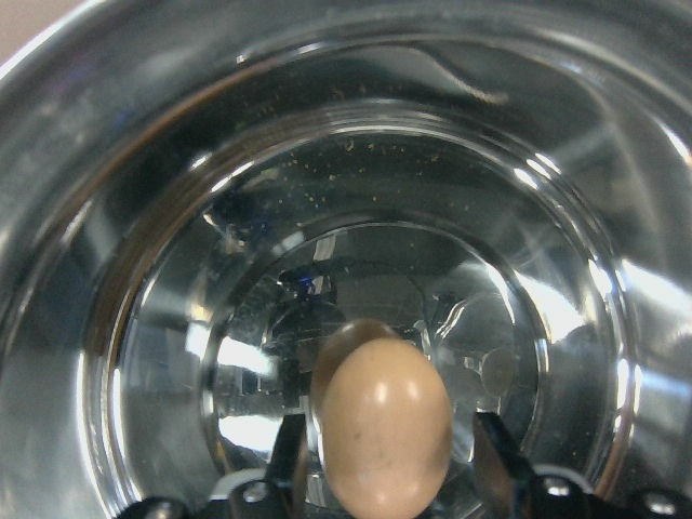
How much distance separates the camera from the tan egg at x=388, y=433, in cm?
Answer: 15.9 centimetres
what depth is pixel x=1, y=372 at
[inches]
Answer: 4.4 inches
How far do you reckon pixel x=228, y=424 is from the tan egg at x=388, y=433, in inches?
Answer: 2.6 inches
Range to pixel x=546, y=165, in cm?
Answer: 17.1 centimetres
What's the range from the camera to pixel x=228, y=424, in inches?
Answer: 7.4 inches
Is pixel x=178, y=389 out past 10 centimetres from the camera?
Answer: yep
